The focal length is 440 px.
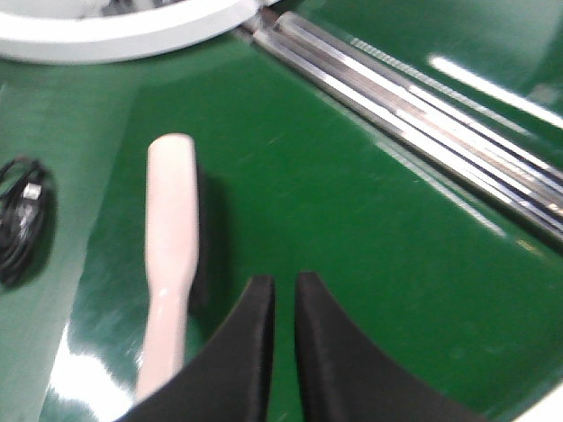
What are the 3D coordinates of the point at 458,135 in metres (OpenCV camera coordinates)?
(0.176, -0.075, 0.442)

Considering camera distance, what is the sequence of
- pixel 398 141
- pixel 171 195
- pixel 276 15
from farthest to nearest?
pixel 276 15 > pixel 398 141 > pixel 171 195

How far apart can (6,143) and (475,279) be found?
1.523 ft

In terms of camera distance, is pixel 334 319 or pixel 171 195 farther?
pixel 171 195

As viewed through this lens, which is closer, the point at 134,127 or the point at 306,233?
the point at 306,233

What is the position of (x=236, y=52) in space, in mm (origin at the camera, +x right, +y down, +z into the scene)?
(-54, -192, 536)

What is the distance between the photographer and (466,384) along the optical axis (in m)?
0.310

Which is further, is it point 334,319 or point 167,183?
point 167,183

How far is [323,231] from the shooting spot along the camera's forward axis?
0.385 m

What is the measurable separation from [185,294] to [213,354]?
22.3cm

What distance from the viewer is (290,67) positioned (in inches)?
20.46

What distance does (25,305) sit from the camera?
359 millimetres

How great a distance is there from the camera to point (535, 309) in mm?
337

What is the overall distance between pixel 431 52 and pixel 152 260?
0.404m

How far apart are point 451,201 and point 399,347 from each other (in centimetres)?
14.5

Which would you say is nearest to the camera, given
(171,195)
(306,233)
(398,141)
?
(171,195)

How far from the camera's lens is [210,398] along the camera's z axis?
66 mm

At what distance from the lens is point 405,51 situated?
20.76 inches

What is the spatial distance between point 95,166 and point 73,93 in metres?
0.120

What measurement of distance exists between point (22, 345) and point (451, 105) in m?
0.446

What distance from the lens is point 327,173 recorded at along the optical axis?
422mm

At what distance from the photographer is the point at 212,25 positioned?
536mm

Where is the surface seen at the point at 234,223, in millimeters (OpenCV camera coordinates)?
(-41, 11, 394)
